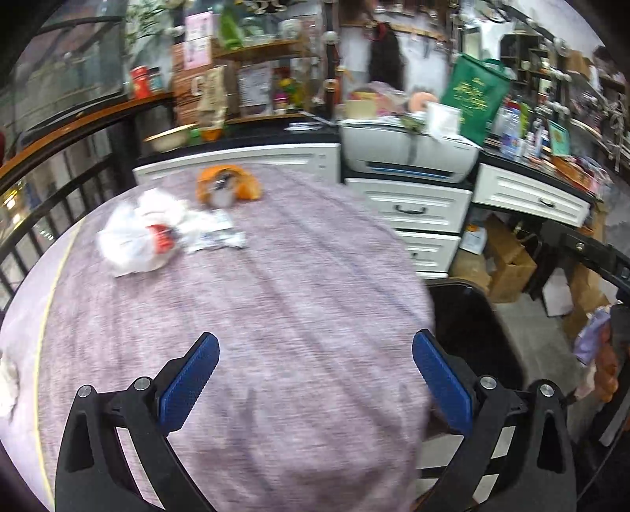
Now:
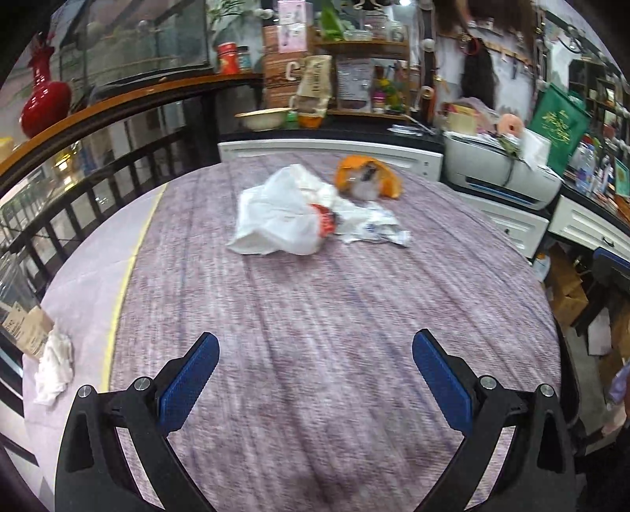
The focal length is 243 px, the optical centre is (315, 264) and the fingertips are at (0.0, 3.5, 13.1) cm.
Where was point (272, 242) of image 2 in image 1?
[115, 266]
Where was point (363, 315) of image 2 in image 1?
[182, 319]
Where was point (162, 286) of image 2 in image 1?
[66, 311]
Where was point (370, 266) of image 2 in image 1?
[203, 272]
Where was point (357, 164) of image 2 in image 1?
[209, 176]
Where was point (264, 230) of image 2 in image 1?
[106, 257]
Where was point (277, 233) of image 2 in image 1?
[113, 259]
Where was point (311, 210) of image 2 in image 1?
[148, 231]
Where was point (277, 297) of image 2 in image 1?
[129, 310]
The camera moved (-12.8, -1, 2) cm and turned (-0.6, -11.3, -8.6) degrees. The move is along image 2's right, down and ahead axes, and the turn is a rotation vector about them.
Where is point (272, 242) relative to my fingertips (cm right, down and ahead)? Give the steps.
In image 1: (115, 266)
Lens distortion: too large to triangulate
Depth ≈ 20.0 cm
Right of the camera = (x - centre x) · depth / focal length = (272 - 315) · 20.0 / 243 = -3.5 cm
Down from the camera = (y - centre y) · depth / focal length = (242 - 264) · 20.0 / 243 = -1.8 cm
From the fingertips = (right, down, depth) - fingertips = (-3.5, -1.8, 20.0) - (0.0, 3.5, 13.1) = (-3.5, -5.3, 6.9) cm
Between the fingers? no
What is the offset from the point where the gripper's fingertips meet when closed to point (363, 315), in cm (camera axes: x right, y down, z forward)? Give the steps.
In image 1: (182, 319)
Lens distortion: too large to triangulate
Depth ≈ 19.7 cm
Right of the camera ≈ 4.0 cm
Down from the camera ≈ 4.3 cm
From the fingertips = (right, down, depth) - fingertips = (4.0, 4.3, 19.7) - (0.0, 3.5, 13.1) = (4.0, 0.8, 6.6) cm
Between the fingers? no
